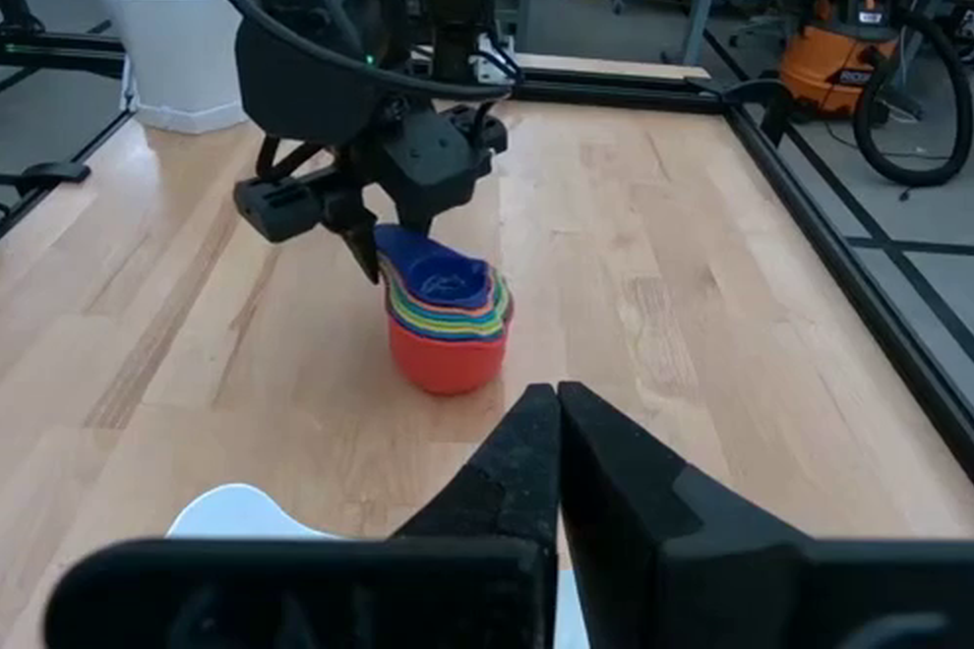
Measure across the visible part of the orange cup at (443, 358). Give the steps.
Physical size ~ 7.1 cm
Endpoints: (392, 353), (500, 364)
Size in pixels = sqrt((500 - 392)**2 + (364 - 353)**2) = 109 px
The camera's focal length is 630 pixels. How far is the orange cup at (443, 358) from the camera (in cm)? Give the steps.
Depth = focal length * physical size / size in pixels = 630 * 7.1 / 109 = 41.0 cm
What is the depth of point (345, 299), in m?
0.491
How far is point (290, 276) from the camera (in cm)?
50.8
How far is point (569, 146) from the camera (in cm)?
73.0
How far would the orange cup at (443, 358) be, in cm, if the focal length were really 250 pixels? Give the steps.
Depth = focal length * physical size / size in pixels = 250 * 7.1 / 109 = 16.3 cm
